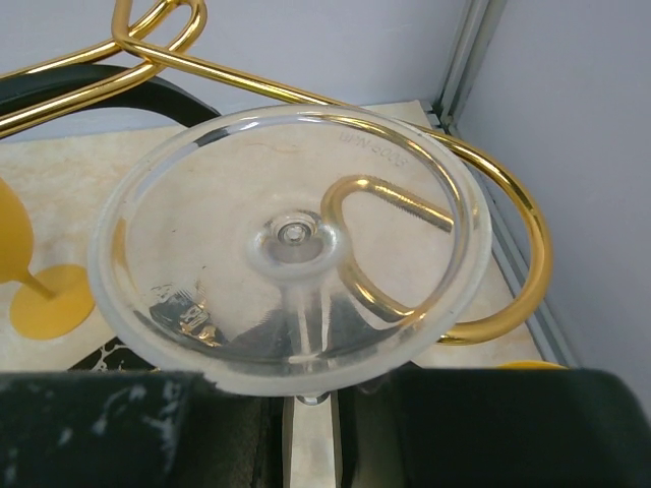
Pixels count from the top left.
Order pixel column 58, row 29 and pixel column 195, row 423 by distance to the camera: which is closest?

pixel column 195, row 423

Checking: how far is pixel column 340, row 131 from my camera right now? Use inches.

5.9

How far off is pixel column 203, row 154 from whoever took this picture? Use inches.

5.4

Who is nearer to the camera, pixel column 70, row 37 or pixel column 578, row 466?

pixel column 578, row 466

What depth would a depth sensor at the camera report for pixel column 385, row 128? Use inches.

5.9

